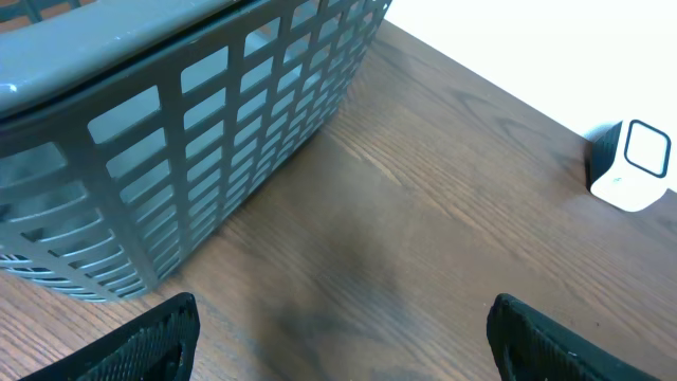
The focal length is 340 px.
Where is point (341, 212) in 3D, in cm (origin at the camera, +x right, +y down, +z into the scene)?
(-0.1, 2.4, 39.2)

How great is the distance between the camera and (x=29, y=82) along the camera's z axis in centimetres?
6.6

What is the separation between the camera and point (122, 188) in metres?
0.144

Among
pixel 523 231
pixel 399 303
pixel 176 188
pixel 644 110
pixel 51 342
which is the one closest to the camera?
pixel 176 188

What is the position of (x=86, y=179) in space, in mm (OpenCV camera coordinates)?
(-91, -4, 121)

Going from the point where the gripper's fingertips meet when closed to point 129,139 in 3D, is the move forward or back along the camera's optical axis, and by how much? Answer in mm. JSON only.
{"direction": "forward", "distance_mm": 30}

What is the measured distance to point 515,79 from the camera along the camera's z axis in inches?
23.60

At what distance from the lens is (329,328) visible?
323mm

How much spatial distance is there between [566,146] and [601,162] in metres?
0.064

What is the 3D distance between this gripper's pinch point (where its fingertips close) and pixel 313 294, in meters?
0.251

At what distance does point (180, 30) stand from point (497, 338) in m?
0.118

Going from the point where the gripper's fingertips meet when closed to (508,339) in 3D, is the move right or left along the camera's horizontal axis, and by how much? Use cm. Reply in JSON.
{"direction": "right", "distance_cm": 4.2}

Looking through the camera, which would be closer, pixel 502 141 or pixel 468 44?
pixel 502 141

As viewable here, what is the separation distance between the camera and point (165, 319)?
0.262 ft

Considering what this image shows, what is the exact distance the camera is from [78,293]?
229 mm

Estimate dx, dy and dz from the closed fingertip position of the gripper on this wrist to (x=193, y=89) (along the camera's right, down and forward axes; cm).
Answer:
(-6.1, -7.6, 4.8)

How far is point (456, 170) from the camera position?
0.478 m

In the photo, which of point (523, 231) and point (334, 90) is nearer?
point (334, 90)

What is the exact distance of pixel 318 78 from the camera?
0.271 meters

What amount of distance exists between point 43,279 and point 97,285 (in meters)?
0.029

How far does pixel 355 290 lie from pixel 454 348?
0.116 meters

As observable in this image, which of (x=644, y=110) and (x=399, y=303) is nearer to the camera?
(x=399, y=303)

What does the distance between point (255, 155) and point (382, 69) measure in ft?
1.176

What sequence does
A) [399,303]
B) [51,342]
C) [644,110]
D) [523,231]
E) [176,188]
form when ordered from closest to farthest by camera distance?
[176,188] → [51,342] → [399,303] → [523,231] → [644,110]

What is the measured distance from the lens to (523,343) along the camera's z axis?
0.257ft

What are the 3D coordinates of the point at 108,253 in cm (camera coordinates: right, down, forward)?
(-12.3, 3.3, 17.9)

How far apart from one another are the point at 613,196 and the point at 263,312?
1.765ft
